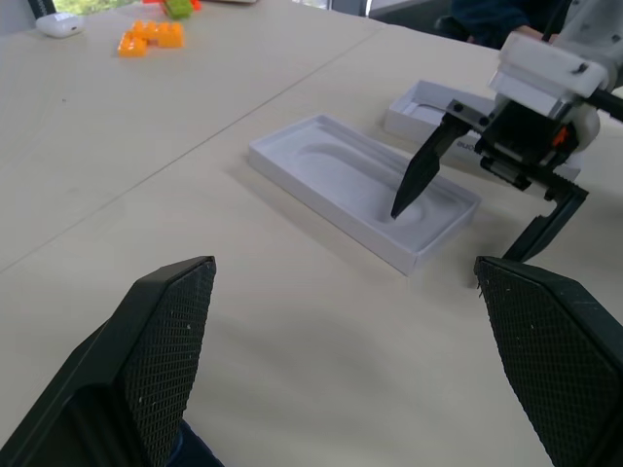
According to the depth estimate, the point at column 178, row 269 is 8.6 centimeters from the camera.
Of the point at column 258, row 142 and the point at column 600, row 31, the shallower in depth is the point at column 600, row 31.
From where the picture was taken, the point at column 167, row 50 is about 47.7 centimeters away.
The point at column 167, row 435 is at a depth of 7.0 centimeters.
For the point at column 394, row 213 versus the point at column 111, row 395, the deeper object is the point at column 394, row 213.
